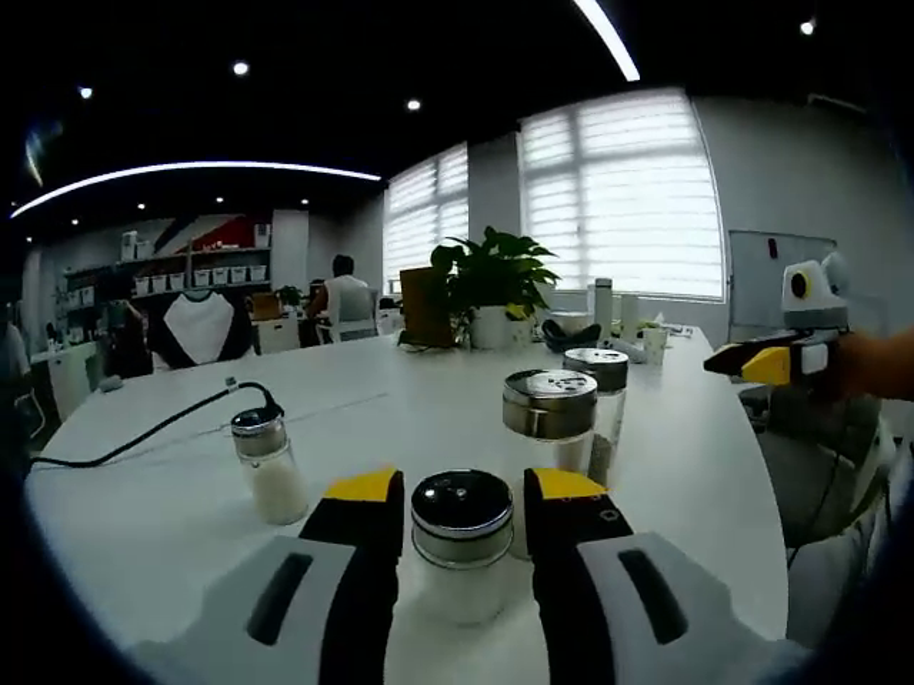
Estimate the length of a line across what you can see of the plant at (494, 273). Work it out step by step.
True span ≈ 30.3 cm
Edges: (447, 274), (550, 272)
Apparent span = √((550 - 447)² + (274 - 272)²) = 103 px
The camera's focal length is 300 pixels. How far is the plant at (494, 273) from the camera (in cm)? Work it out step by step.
Depth = focal length · true span / apparent span = 300 · 30.3 / 103 = 88.3 cm
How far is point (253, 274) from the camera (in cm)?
371.3
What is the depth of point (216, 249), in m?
3.191
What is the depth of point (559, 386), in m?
0.151
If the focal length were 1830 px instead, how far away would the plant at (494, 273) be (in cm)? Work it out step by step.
Depth = focal length · true span / apparent span = 1830 · 30.3 / 103 = 538.3 cm
